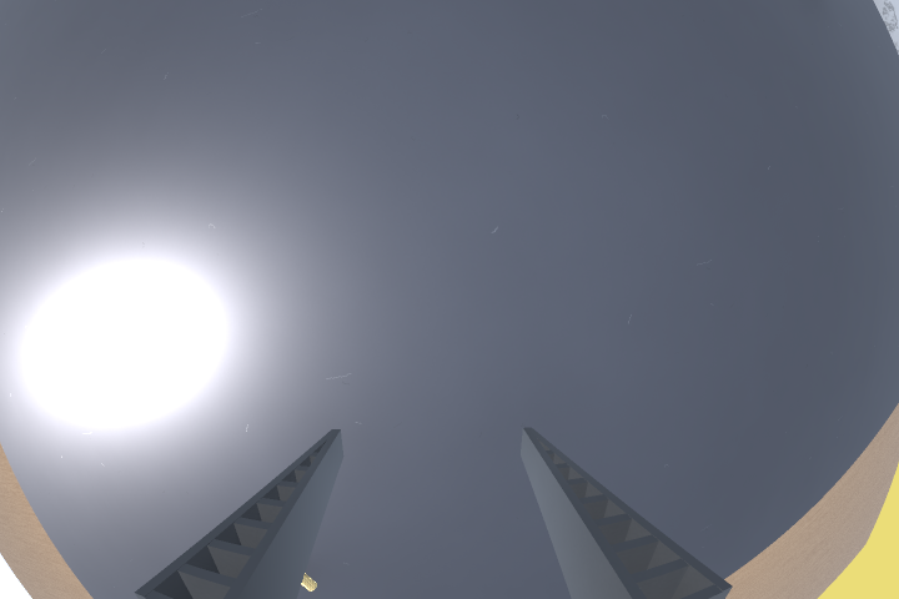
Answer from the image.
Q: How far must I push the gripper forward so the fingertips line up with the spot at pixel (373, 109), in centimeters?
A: 1.1
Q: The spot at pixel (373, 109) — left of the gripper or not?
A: Yes
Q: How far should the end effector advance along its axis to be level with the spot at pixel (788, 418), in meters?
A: 0.015
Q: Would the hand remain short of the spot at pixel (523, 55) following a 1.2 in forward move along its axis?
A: No
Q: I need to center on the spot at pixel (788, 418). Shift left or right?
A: right
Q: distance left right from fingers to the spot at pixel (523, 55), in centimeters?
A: right by 3.6
